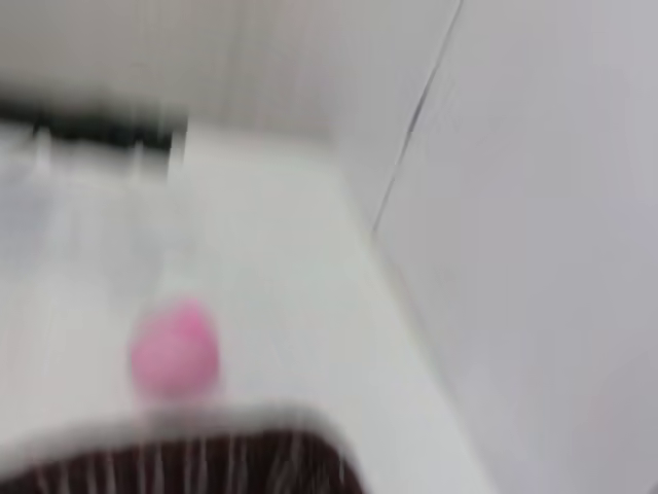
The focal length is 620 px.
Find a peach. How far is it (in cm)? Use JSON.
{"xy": [176, 351], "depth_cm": 46.6}
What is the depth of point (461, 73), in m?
0.563
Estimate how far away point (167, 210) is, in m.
0.650
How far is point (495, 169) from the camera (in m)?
0.518
